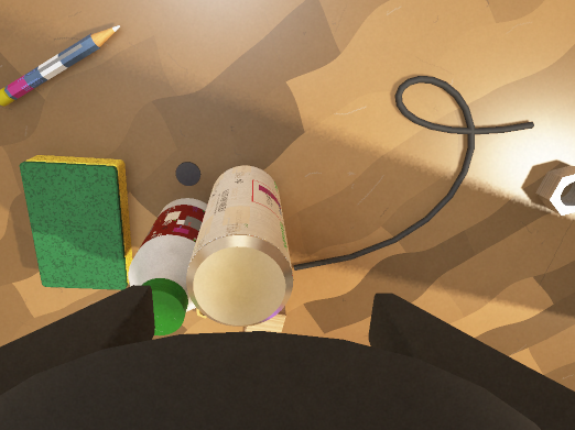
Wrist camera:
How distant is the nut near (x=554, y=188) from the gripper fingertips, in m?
about 0.297 m

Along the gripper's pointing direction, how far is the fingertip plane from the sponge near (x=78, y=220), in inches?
about 7.0 in

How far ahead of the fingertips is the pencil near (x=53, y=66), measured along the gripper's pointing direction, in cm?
about 18.9 cm

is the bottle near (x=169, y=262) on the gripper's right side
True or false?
false

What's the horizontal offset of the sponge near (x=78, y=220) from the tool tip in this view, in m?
0.139 m to the left

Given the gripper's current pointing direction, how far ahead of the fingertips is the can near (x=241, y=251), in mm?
about 72 mm

